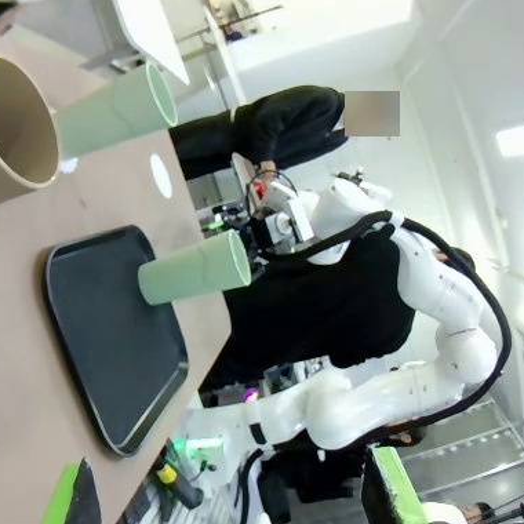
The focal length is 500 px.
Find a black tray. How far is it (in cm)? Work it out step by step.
Position in the image: (124, 346)
Endpoints: (85, 238), (151, 424)
Size in the image = sqrt((151 - 85)^2 + (424 - 238)^2) = 197 px
Real size ≈ 26.2 cm
Distance = focal length * real size / size in the image = 500 * 26.2 / 197 = 66.5 cm
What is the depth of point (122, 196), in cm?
80.6
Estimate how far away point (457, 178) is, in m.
4.234
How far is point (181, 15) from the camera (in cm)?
385.5
